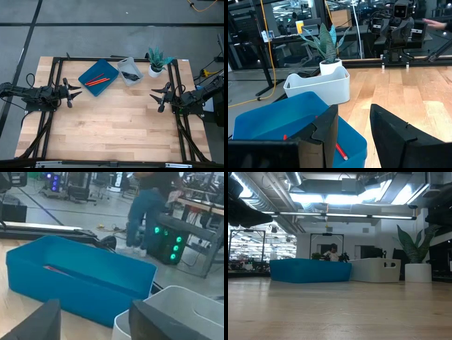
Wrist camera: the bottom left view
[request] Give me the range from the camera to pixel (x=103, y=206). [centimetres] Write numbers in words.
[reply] Five hundred thirty-one centimetres
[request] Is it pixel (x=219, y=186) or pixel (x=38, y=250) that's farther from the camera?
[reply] Pixel (x=219, y=186)
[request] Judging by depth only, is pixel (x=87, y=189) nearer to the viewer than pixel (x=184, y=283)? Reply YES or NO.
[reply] NO
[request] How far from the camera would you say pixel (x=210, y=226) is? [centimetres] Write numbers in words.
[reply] Three hundred sixty-five centimetres
